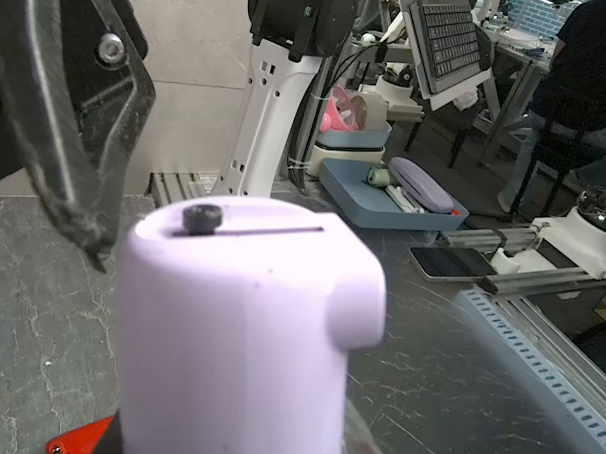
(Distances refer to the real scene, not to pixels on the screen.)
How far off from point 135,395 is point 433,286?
75.6cm

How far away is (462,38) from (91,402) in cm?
85.9

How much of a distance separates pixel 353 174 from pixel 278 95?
1.848 ft

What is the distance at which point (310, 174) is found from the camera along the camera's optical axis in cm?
94.4

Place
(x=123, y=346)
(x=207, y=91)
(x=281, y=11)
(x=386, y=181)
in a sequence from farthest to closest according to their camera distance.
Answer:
(x=386, y=181) → (x=207, y=91) → (x=281, y=11) → (x=123, y=346)

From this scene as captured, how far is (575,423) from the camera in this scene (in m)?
0.650

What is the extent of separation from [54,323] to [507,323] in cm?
67.2

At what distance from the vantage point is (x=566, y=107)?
2.347m

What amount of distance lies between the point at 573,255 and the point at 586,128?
1.702m

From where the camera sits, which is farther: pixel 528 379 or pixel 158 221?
pixel 528 379

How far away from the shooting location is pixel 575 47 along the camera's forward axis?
2.289m

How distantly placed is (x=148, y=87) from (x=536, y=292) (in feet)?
2.834

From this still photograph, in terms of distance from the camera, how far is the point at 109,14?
0.117 metres

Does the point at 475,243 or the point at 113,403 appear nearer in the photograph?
the point at 113,403

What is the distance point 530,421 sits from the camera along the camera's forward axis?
0.629 metres

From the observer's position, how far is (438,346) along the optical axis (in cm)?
67.9

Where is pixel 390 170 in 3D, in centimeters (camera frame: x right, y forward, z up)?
(18.1, 97.5, 11.9)

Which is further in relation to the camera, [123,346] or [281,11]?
[281,11]

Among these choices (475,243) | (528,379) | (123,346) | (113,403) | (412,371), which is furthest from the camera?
(475,243)

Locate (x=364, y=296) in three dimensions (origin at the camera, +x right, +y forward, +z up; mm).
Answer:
(8, 66, -9)

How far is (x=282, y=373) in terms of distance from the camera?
2.49 inches

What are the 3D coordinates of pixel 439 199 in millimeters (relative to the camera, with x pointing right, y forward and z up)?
(260, 915, 56)

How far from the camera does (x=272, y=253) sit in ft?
0.202
